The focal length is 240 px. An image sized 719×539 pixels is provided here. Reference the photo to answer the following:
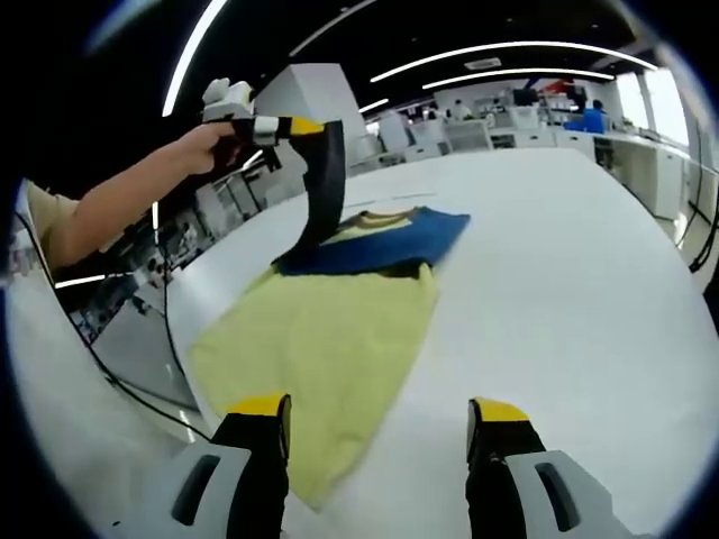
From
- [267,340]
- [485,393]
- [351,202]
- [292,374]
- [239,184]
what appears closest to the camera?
[485,393]

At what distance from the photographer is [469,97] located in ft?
13.935

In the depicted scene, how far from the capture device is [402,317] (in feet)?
0.669

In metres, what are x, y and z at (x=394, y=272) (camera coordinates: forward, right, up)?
(0.268, 0.026, 0.018)

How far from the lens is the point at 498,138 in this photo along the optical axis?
5.505 ft

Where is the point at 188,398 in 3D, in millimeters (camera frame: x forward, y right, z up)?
(223, -245, -147)

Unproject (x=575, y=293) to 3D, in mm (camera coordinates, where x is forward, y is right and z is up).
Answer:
(143, 168, -5)

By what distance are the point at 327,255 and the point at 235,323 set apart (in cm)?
18.1

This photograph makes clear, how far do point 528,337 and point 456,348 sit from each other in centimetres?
5.3

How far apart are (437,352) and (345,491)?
112 millimetres

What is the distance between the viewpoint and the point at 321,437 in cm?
13.2

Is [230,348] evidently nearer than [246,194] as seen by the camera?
Yes

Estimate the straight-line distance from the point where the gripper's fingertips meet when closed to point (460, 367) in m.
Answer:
0.049

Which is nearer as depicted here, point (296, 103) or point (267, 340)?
point (267, 340)

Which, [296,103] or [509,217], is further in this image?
[296,103]

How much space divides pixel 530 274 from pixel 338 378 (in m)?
0.190

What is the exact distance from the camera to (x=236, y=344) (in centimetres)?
26.6

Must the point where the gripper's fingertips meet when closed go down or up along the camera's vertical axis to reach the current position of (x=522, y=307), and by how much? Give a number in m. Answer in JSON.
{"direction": "up", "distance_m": 0.040}

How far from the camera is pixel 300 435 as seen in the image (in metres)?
0.137

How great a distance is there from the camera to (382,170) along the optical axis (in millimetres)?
1082

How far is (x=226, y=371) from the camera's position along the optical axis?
0.753ft

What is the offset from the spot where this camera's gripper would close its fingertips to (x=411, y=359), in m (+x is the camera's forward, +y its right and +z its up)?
(0.036, 0.017, 0.004)

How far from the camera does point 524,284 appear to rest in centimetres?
17.8

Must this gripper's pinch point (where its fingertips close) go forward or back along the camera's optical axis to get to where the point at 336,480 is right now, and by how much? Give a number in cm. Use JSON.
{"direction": "back", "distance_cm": 2.3}

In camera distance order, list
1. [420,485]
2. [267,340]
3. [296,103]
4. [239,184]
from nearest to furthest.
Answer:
1. [420,485]
2. [267,340]
3. [296,103]
4. [239,184]

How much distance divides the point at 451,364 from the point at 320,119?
3.208m

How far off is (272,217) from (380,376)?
3.958 ft
